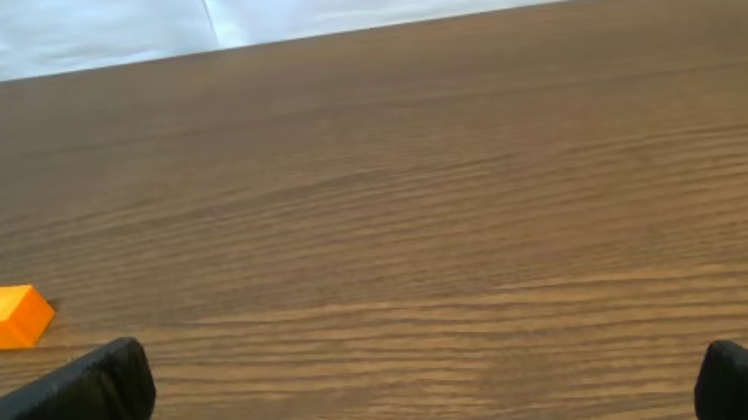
The distance from the gripper fingertips to the orange cube is what, in mm? -> Around 319 millimetres
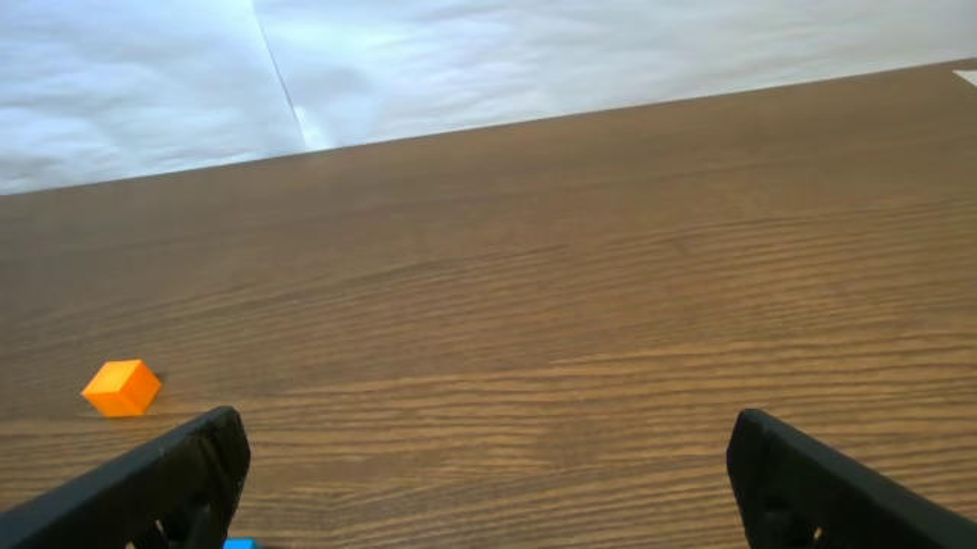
The distance from the gripper fingertips to the orange cube is what, in mm? -> Around 320 millimetres
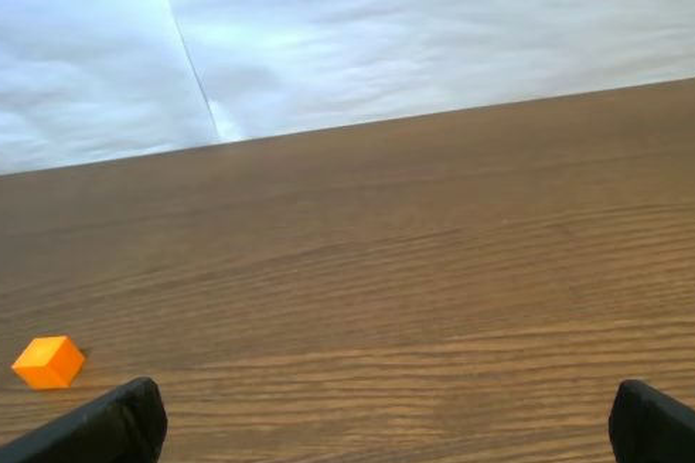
The distance from the gripper fingertips to the orange cube is what, in mm? -> Around 320 millimetres
